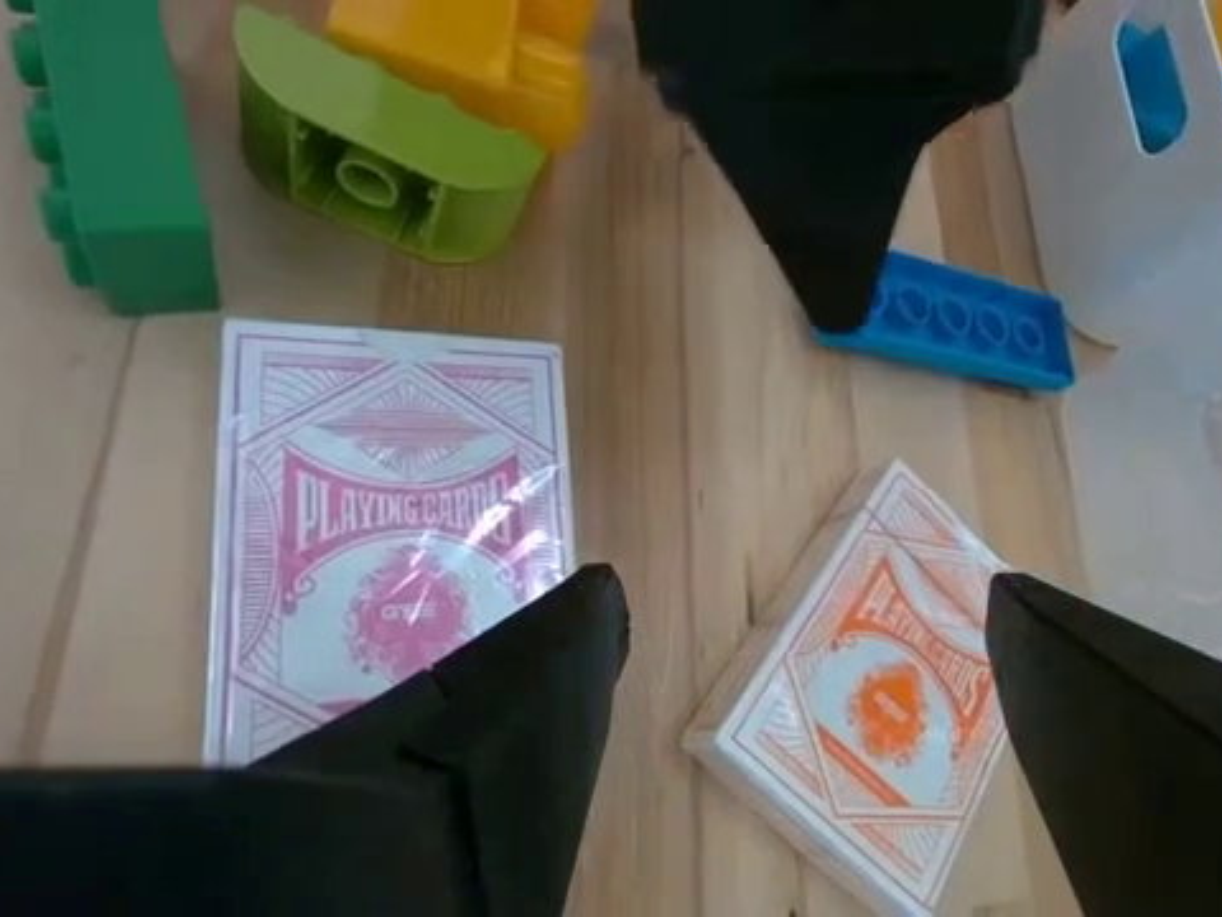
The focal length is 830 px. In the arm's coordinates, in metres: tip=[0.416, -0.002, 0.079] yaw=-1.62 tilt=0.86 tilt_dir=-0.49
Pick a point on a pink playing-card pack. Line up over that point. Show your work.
Pink playing-card pack: at (390, 531)
Spot straight below the gripper: (595, 685)
Offset right in the image ≈ -0.048 m
Offset up in the image ≈ 0.024 m
Image right, in the arm's axes = (cos(yaw), sin(yaw)) = (cos(-1.62), sin(-1.62)) = (-0.049, -0.999)
Image up, in the arm's axes = (-sin(yaw), cos(yaw)) = (0.999, -0.049)
Move = offset right * image right + offset up * image up = -0.048 * (-0.049, -0.999) + 0.024 * (0.999, -0.049) = (0.026, 0.047) m
Target = tip + move = (0.416, -0.002) + (0.026, 0.047) = (0.442, 0.045) m
Distance to move = sqrt(0.026^2 + 0.047^2) = 0.054 m
Already lined up (within 0.02 m)? 0.054 >= 0.02, so no
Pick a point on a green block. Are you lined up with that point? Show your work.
Green block: at (110, 156)
Spot straight below the gripper: (595, 685)
Offset right in the image ≈ -0.104 m
Offset up in the image ≈ 0.079 m
Image right, in the arm's axes = (cos(yaw), sin(yaw)) = (cos(-1.62), sin(-1.62)) = (-0.049, -0.999)
Image up, in the arm's axes = (-sin(yaw), cos(yaw)) = (0.999, -0.049)
Move = offset right * image right + offset up * image up = -0.104 * (-0.049, -0.999) + 0.079 * (0.999, -0.049) = (0.084, 0.100) m
Target = tip + move = (0.416, -0.002) + (0.084, 0.100) = (0.500, 0.098) m
Distance to move = sqrt(0.084^2 + 0.100^2) = 0.131 m
Lined up (within 0.02 m)? 0.131 >= 0.02, so no
